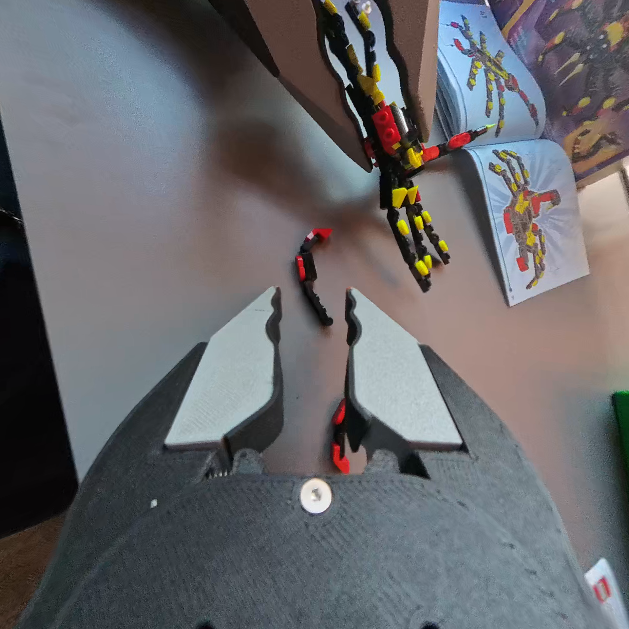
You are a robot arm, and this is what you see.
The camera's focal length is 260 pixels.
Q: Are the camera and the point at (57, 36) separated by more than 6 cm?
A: Yes.
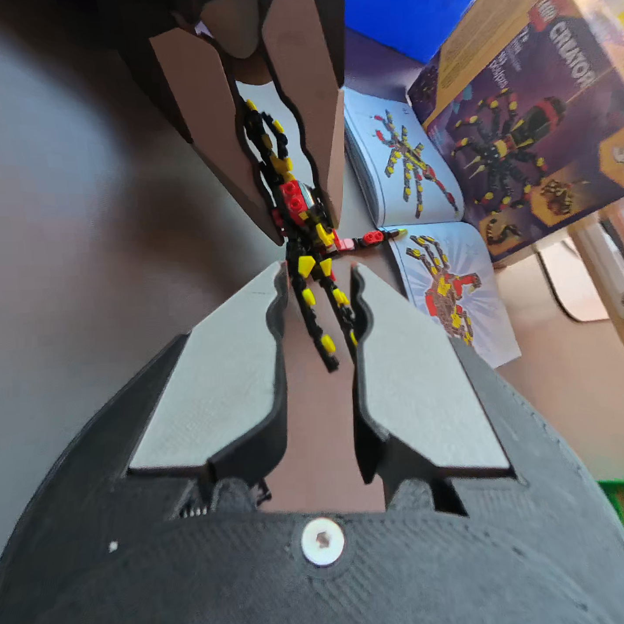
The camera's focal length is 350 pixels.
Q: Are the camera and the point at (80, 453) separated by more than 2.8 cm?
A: Yes.
